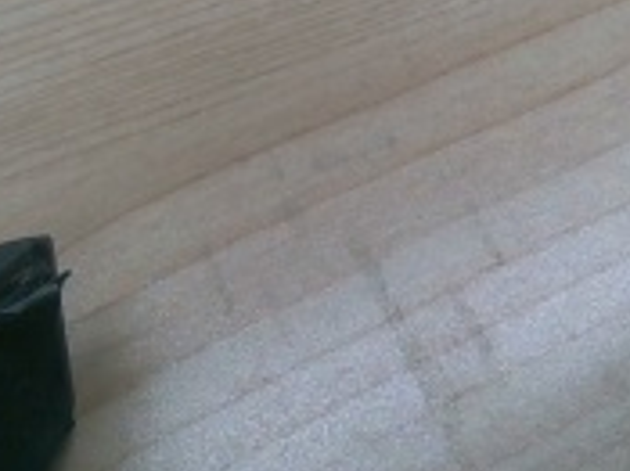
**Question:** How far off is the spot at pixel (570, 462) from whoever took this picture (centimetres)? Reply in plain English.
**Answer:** Seen from the camera, the spot at pixel (570, 462) lies at a depth of 9.2 centimetres.

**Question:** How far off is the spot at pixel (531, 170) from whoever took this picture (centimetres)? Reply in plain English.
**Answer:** Seen from the camera, the spot at pixel (531, 170) lies at a depth of 10.9 centimetres.

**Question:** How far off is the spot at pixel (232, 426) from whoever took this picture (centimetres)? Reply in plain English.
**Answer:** Seen from the camera, the spot at pixel (232, 426) lies at a depth of 9.7 centimetres.

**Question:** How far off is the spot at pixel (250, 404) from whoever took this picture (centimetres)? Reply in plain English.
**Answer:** Seen from the camera, the spot at pixel (250, 404) lies at a depth of 9.8 centimetres.

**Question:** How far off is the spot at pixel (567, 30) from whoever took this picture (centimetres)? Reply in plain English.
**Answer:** Seen from the camera, the spot at pixel (567, 30) lies at a depth of 11.9 centimetres.

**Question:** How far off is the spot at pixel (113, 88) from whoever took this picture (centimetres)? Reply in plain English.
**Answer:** Seen from the camera, the spot at pixel (113, 88) lies at a depth of 11.9 centimetres.

